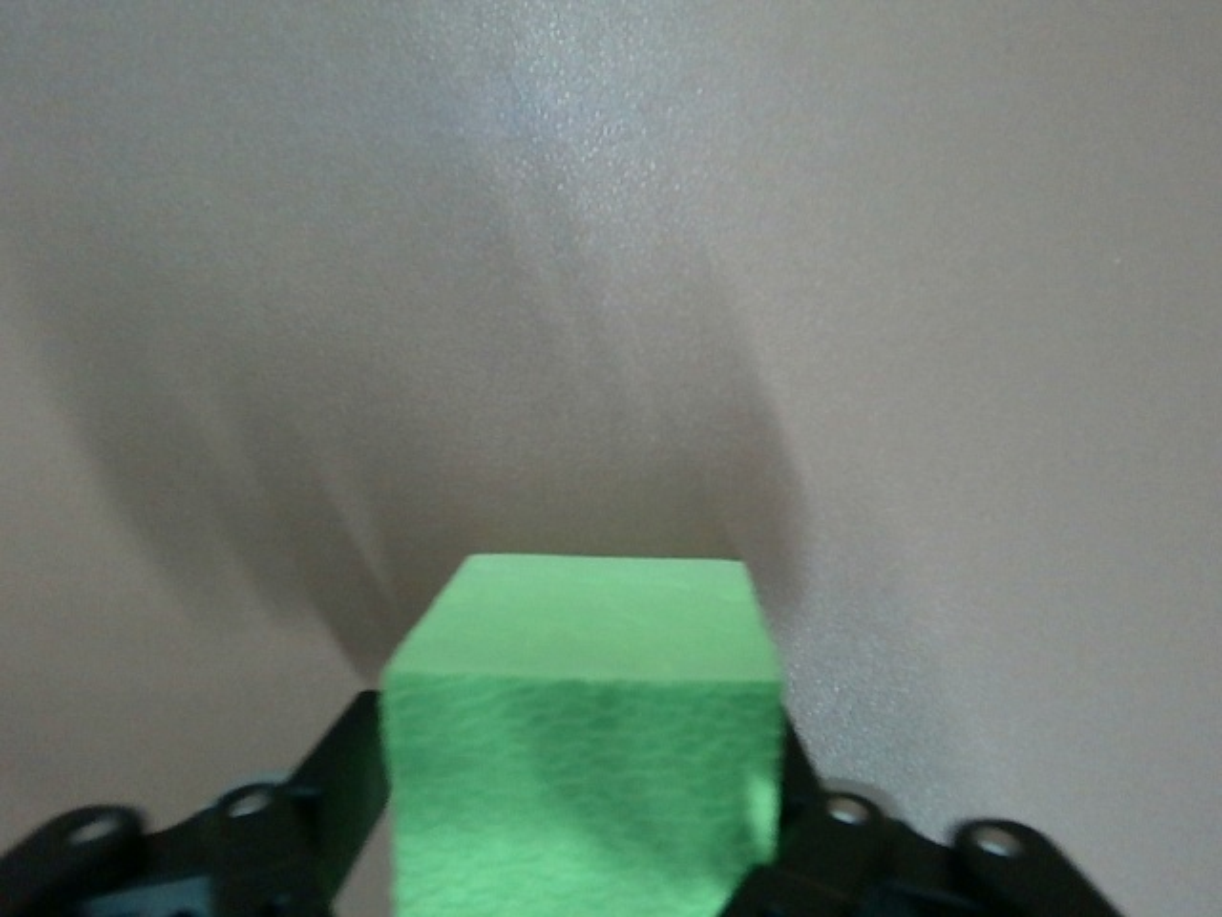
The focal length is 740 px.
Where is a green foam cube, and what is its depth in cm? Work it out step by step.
Position in the image: (583, 717)
Edge pixels: (384, 736), (779, 736)
Span in pixels = 779 − 384 = 395 px
Real span ≈ 5.8 cm
Depth = focal length × real span ÷ span in pixels = 740 × 5.8 ÷ 395 = 10.9 cm
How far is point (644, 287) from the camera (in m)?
0.157
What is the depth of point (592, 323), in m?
0.158
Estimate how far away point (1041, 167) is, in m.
0.152
